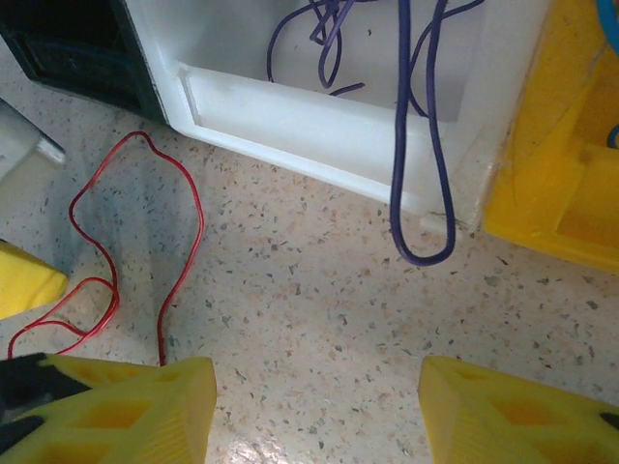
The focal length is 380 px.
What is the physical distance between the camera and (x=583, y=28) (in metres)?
0.06

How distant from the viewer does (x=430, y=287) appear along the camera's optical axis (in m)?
0.13

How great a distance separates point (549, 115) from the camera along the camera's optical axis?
7.1 cm

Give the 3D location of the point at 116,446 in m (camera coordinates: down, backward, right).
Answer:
(0.032, -0.057, -0.029)

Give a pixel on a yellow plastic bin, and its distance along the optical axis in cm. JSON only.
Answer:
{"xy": [571, 185], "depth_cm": 7.6}

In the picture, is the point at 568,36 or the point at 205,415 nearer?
the point at 568,36

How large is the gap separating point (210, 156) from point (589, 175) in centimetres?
15.2

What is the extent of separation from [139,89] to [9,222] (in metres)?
0.17

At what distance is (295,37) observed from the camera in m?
0.17

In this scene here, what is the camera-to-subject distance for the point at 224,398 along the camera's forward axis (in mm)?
157

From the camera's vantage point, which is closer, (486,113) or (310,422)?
(486,113)

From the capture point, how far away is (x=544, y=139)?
73mm

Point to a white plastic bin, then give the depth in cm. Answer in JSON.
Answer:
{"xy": [291, 110], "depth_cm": 11.5}

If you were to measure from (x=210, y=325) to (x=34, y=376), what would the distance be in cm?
6.8

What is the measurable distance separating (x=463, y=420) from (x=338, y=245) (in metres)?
0.09

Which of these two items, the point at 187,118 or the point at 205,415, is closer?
the point at 205,415

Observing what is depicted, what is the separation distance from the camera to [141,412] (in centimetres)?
7.1

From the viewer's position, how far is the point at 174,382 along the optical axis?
7.7 centimetres

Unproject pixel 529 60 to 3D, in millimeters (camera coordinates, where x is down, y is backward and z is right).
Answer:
(-33, -70, 41)
